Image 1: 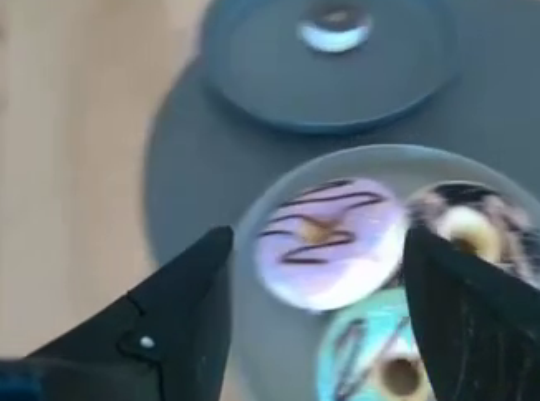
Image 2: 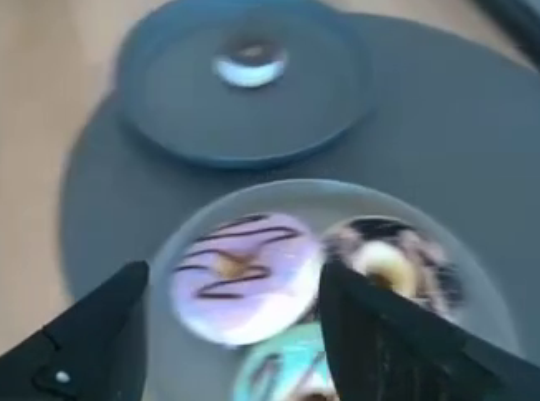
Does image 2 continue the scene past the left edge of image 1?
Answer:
no
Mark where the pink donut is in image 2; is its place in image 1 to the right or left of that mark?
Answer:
right
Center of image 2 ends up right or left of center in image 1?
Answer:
right
